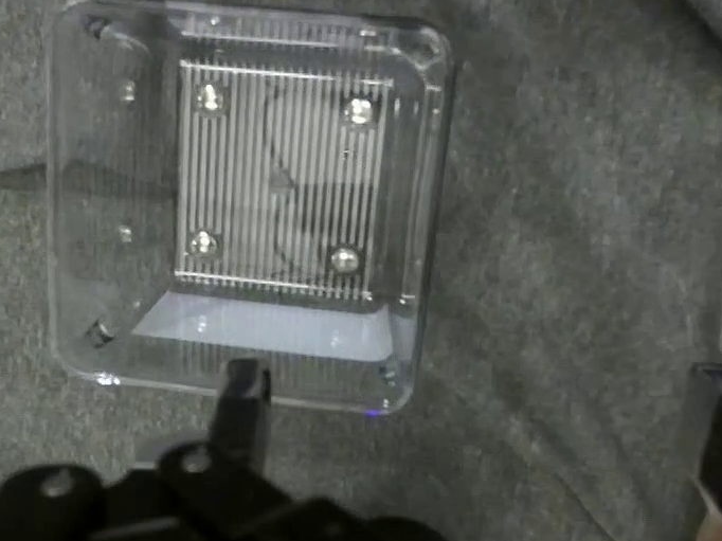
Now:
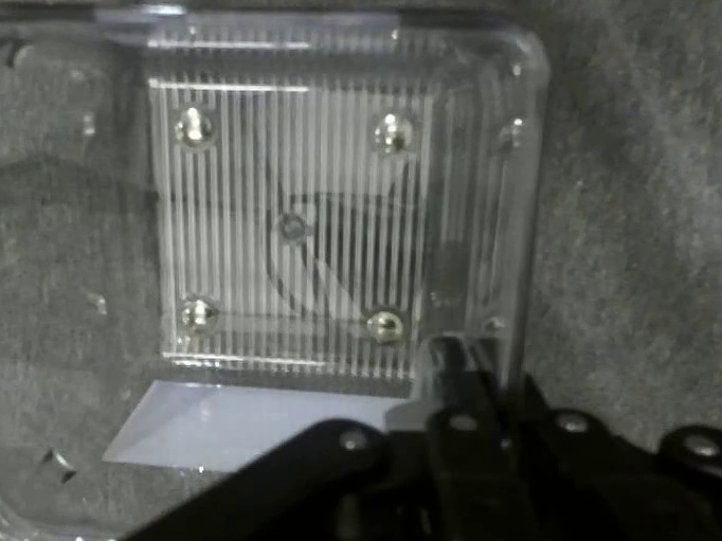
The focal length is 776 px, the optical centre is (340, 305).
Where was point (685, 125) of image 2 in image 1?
[598, 145]
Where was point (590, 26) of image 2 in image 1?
[520, 63]
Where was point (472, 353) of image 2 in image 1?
moved
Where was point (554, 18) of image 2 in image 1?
[487, 54]
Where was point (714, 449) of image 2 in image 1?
on the gripper
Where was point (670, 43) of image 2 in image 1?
[585, 78]
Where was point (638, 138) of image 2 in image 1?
[560, 154]
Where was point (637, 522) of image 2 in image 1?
on the gripper
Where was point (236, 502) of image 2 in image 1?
on the gripper
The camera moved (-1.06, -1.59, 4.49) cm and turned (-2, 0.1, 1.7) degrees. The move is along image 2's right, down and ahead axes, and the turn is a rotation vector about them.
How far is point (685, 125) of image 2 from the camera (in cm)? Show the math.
In image 1: (598, 145)
Lens distortion: small
Corrected for the turn = (598, 145) rotated by (2, -0.1, -1.7) degrees = (593, 109)
Disparity in x = 593 − 685 = -92 px
Pixels from centre = 593 − 340 = 253 px
Depth = (focal length × move right − pixels from centre × move ahead) ÷ disparity = (776 × (-1.06) − 253 × 4.49) ÷ (-92) = (-822.56 − 1135.97) ÷ (-92) = -1958.53 ÷ (-92) = 21.3 cm
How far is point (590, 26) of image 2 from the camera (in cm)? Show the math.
In image 1: (520, 63)
Lens distortion: small
Corrected for the turn = (520, 63) rotated by (2, -0.1, -1.7) degrees = (513, 28)
Disparity in x = 513 − 590 = -77 px
Pixels from centre = 513 − 340 = 173 px
Depth = (focal length × move right − pixels from centre × move ahead) ÷ disparity = (776 × (-1.06) − 173 × 4.49) ÷ (-77) = (-822.56 − 776.77) ÷ (-77) = -1599.33 ÷ (-77) = 20.8 cm
